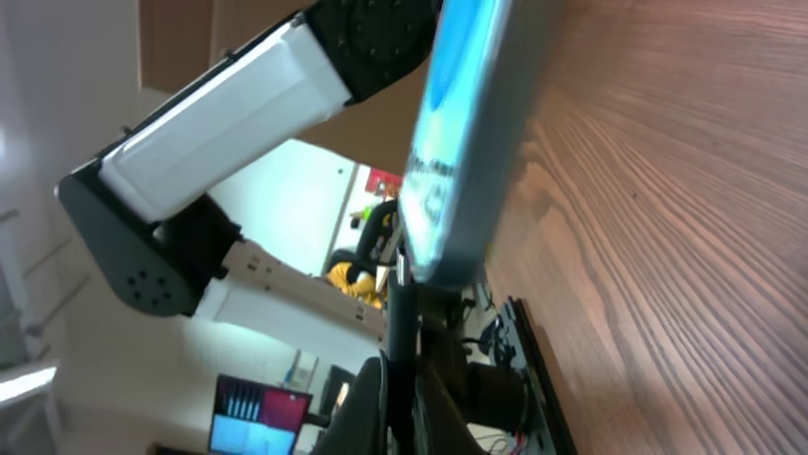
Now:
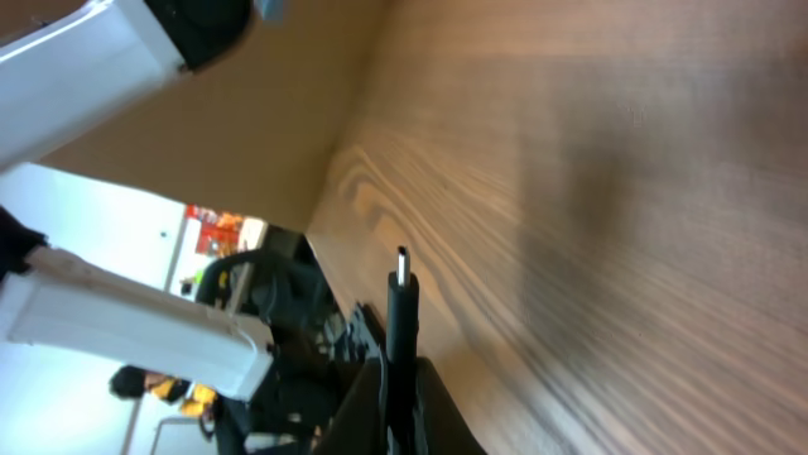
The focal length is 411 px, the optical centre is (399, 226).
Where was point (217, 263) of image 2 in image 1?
[382, 205]
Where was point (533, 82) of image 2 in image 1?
[806, 80]
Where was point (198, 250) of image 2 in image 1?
[368, 189]
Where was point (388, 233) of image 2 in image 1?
[554, 229]
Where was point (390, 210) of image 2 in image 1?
[561, 205]
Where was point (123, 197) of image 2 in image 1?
hidden
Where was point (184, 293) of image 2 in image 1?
[353, 228]
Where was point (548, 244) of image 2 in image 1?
[779, 321]
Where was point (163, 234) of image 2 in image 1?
[340, 171]
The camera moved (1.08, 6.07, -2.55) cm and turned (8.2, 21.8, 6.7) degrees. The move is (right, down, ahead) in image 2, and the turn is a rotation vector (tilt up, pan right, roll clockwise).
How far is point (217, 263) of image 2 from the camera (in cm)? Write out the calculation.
Match in image 1: (382, 205)
Lens distortion: small
With the camera's turn undone = (382, 205) rotated by (-8.2, -21.8, -6.7) degrees = (215, 278)
Disparity in y = 278 - 263 = 15 px
Pixels from centre = 278 - 226 = 52 px
Depth = (focal length * move down - pixels from centre * move ahead) / disparity = (411 * 6.07 - 52 * (-2.55)) / 15 = (2494.77 - (-132.6)) / 15 = 2627.37 / 15 = 175.2 cm
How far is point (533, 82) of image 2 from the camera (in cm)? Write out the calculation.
Match in image 1: (806, 80)
Lens distortion: small
With the camera's turn undone = (806, 80) rotated by (-8.2, -21.8, -6.7) degrees = (554, 141)
Disparity in y = 141 - 82 = 59 px
Pixels from centre = 141 - 226 = -85 px
Depth = (focal length * move down - pixels from centre * move ahead) / disparity = (411 * 6.07 - (-85) * (-2.55)) / 59 = (2494.77 - 216.75) / 59 = 2278.02 / 59 = 38.6 cm
